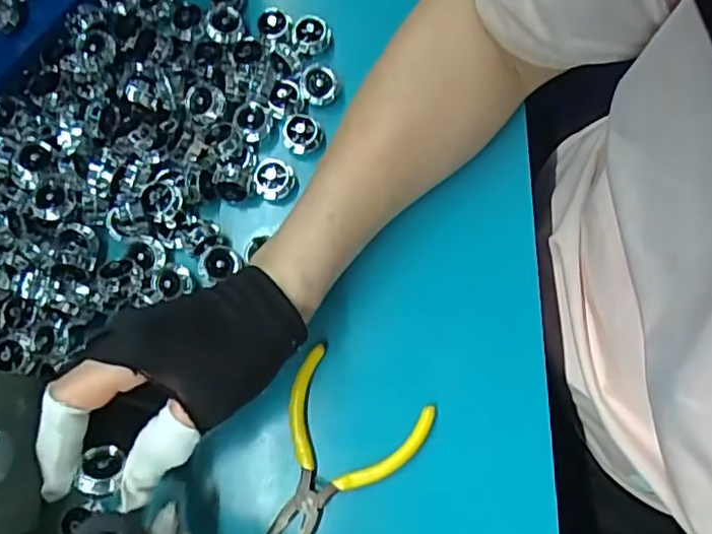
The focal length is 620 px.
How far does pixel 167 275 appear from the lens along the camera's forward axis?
1.224ft

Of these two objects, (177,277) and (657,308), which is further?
(177,277)

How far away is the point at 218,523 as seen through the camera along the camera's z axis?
14.88 inches

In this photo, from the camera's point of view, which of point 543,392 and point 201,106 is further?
point 543,392

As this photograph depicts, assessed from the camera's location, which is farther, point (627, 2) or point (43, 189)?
point (43, 189)

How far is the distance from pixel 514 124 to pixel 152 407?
271 millimetres

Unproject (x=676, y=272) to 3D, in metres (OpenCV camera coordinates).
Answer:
(0.165, 0.003, 0.308)

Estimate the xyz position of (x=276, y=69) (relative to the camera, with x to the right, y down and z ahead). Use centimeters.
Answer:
(-5.0, -12.6, 39.8)

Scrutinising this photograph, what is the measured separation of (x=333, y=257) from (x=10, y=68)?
0.256 metres

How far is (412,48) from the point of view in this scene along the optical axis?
343mm

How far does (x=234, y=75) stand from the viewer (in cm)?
39.4

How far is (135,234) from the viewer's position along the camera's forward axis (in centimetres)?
37.6

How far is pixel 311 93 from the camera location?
397 mm

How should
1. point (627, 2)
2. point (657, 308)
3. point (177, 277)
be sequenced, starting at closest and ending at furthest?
point (627, 2)
point (657, 308)
point (177, 277)

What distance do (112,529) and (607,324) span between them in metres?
0.310

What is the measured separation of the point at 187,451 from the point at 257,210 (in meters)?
0.159

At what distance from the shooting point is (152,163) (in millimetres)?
390

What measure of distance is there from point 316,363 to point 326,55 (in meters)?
0.202

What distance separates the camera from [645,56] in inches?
10.54

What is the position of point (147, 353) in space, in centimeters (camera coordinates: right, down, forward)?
(-9.4, 4.0, 28.6)

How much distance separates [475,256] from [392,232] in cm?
8.0

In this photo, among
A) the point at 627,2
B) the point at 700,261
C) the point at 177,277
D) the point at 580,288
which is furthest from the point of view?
the point at 580,288

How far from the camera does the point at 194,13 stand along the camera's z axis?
413 millimetres
